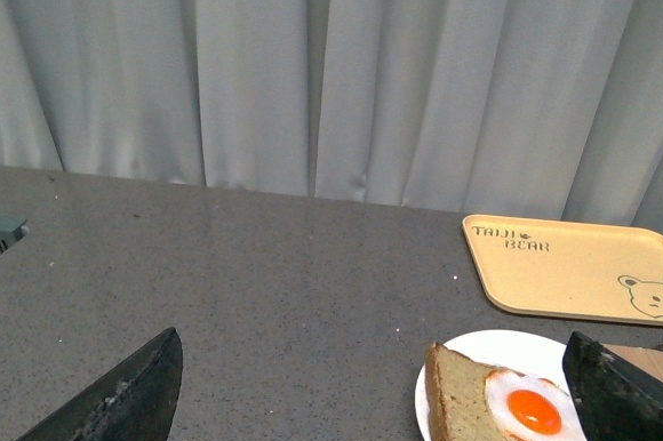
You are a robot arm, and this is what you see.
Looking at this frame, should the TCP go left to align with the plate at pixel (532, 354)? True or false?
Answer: False.
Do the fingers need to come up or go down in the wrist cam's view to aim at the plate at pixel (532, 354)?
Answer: Down.
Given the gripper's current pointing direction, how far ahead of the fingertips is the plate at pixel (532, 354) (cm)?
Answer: 27.1 centimetres.
